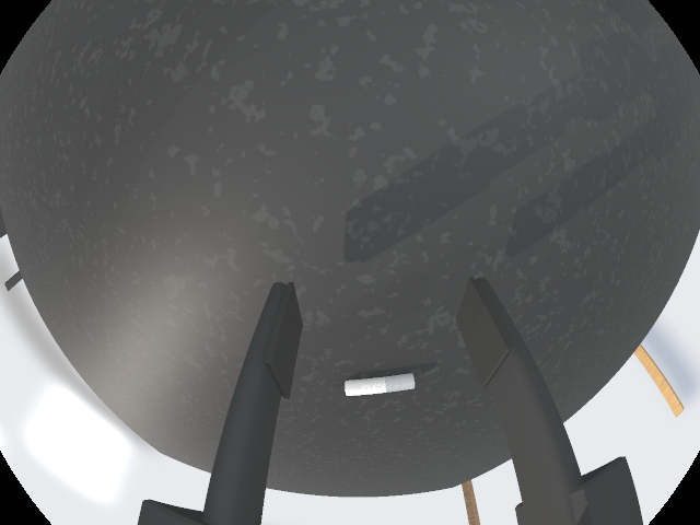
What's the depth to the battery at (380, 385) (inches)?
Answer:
5.5
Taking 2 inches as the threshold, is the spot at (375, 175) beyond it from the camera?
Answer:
yes
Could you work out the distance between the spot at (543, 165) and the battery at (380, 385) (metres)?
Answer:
0.149
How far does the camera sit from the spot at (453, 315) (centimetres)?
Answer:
12.2
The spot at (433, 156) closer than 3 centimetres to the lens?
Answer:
no
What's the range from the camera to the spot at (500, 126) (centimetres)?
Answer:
7.5
